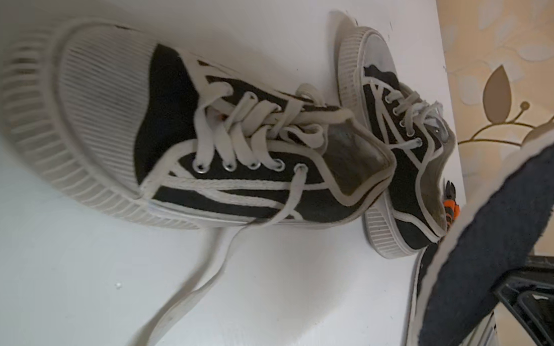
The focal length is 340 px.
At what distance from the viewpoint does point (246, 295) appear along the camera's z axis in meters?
0.257

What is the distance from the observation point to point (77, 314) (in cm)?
19.4

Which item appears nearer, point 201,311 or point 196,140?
point 196,140

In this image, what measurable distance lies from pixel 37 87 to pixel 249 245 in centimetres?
15.1

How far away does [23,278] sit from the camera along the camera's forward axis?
0.601 ft

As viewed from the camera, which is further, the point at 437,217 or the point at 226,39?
the point at 437,217

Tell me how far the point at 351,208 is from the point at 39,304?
0.176m

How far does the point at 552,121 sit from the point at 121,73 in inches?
27.54

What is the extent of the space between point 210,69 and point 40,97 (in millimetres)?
75

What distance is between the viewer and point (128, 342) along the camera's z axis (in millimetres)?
205

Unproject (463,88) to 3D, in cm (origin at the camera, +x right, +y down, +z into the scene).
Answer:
(40.2, -17.2, 66.0)

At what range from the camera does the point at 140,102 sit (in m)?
0.187

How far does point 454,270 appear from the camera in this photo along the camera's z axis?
12.3 centimetres

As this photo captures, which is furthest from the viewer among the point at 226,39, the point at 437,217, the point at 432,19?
the point at 432,19

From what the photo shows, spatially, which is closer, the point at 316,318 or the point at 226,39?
the point at 226,39

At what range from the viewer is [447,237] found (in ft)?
0.377

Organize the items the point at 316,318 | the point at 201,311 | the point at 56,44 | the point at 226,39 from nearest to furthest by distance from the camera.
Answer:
1. the point at 56,44
2. the point at 201,311
3. the point at 226,39
4. the point at 316,318

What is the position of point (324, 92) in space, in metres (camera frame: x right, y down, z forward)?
(0.051, -0.078, 0.347)

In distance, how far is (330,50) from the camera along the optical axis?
1.190 ft

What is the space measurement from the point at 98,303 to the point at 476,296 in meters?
0.195

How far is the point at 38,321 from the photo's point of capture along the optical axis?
0.184 meters

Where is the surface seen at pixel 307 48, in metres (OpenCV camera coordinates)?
(0.032, -0.116, 0.337)

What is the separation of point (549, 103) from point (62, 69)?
719 millimetres
